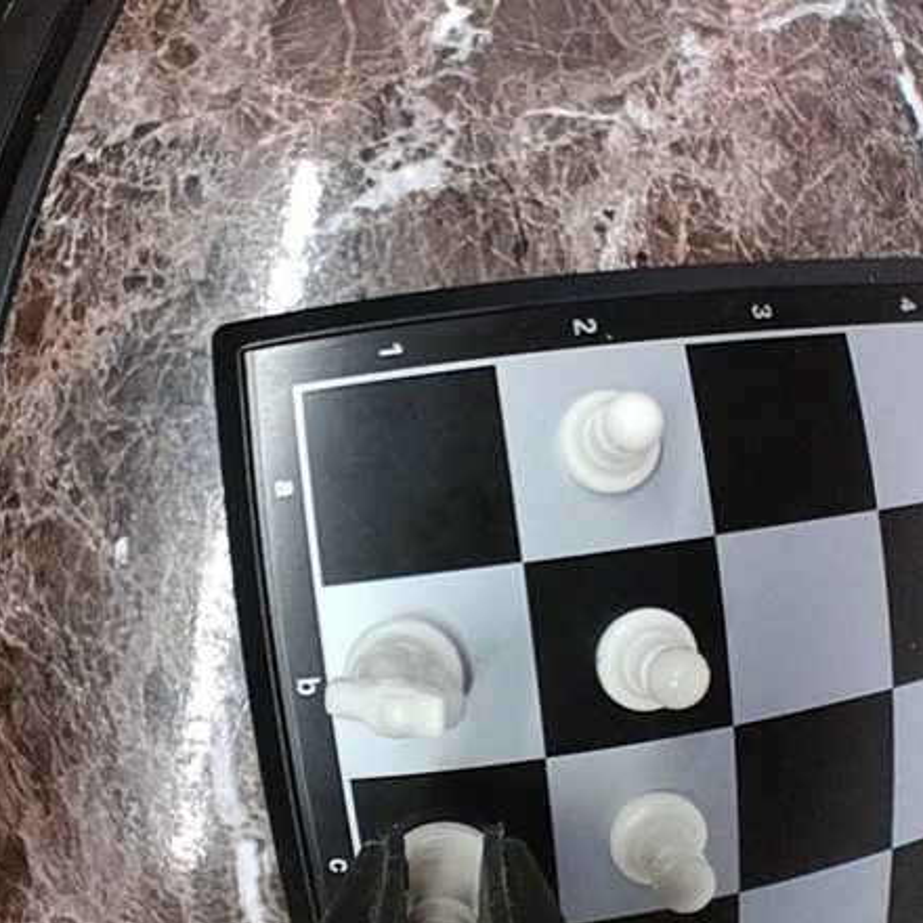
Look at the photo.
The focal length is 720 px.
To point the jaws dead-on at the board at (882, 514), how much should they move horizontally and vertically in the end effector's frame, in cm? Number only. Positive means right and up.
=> (+7.6, +3.9)
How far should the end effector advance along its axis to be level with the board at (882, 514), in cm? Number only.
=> 3.5
